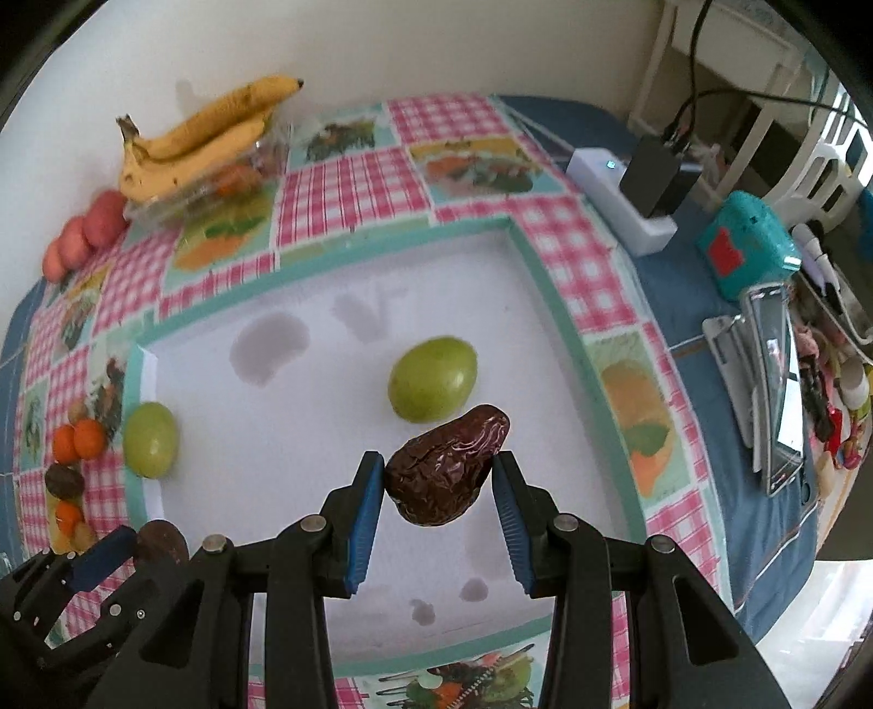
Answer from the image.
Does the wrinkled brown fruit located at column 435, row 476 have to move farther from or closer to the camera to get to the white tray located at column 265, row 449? farther
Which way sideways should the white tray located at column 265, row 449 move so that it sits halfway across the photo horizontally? right
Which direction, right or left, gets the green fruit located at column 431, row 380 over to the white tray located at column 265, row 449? left
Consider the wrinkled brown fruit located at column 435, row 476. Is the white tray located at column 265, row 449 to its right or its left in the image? left
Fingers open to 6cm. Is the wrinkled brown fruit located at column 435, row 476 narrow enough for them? yes
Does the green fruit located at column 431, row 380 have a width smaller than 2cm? no
